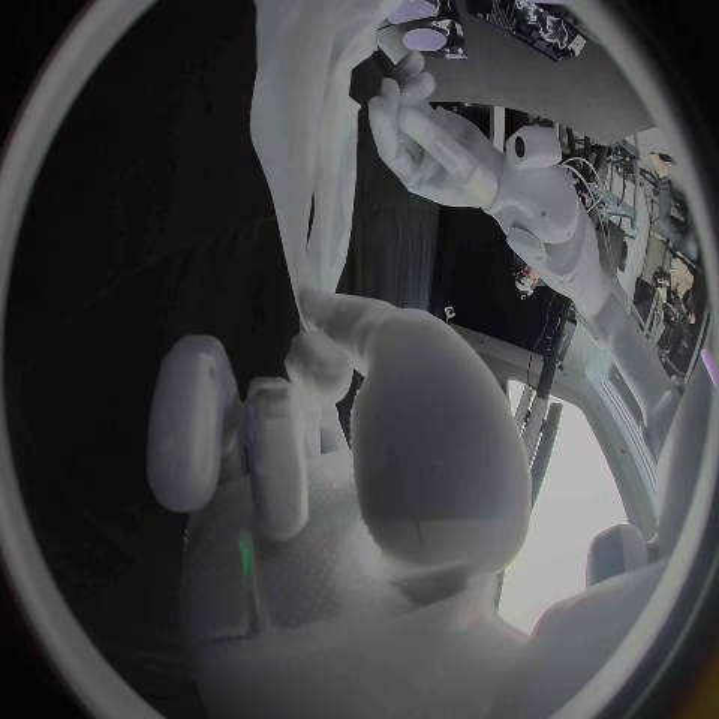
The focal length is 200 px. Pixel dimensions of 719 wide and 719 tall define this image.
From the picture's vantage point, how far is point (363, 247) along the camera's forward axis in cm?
96.9

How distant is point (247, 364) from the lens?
0.534 metres

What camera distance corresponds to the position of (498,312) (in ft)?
7.797

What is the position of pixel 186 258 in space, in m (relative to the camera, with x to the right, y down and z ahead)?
(-0.370, -0.179, 0.334)

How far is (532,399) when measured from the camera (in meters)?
0.458

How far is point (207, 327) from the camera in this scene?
414 millimetres

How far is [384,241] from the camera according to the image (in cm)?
114.9

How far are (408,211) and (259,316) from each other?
1.298 meters

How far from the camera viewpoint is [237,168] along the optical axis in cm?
36.4

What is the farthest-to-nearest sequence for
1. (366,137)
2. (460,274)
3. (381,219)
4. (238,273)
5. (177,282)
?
(460,274), (381,219), (366,137), (238,273), (177,282)

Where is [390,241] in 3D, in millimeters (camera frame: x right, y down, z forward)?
(237, -609, 1214)

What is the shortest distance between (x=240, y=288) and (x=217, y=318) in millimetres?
88

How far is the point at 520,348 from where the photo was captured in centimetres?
232.6

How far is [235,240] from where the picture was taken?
42.7 centimetres

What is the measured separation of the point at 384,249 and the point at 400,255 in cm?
32.1

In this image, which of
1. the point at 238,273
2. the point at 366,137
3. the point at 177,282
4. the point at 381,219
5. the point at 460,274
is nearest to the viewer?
the point at 177,282

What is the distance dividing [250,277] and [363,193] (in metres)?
0.632

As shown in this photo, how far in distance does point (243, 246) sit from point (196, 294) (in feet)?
0.513

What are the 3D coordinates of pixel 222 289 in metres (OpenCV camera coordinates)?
(-0.327, -0.138, 0.429)

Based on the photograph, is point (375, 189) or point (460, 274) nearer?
point (375, 189)

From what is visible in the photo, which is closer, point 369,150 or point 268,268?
point 268,268

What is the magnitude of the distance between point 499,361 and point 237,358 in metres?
2.823

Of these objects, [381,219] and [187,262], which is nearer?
[187,262]
